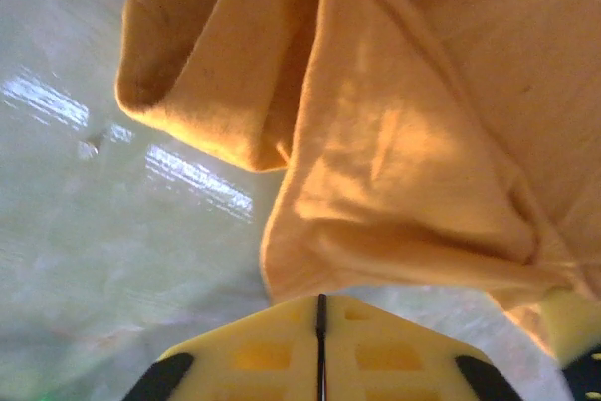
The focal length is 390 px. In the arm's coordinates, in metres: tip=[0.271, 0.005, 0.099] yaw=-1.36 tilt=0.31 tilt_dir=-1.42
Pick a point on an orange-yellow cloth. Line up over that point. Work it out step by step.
Orange-yellow cloth: at (436, 81)
Going straight down, the gripper lands at: (274, 170)
Offset right in the image ≈ 0.065 m
Offset up in the image ≈ 0.027 m
Image right, in the arm's axes = (cos(yaw), sin(yaw)) = (cos(-1.36), sin(-1.36)) = (0.209, -0.978)
Image up, in the arm's axes = (-sin(yaw), cos(yaw)) = (0.978, 0.209)
Move = offset right · image right + offset up · image up = 0.065 · (0.209, -0.978) + 0.027 · (0.978, 0.209) = (0.040, -0.058) m
Goal = tip + move = (0.271, 0.005) + (0.040, -0.058) = (0.311, -0.053) m
Length of the move = √(0.040² + (-0.058)²) = 0.070 m
Already lined up (within 0.02 m)? 0.070 ≥ 0.02, so no
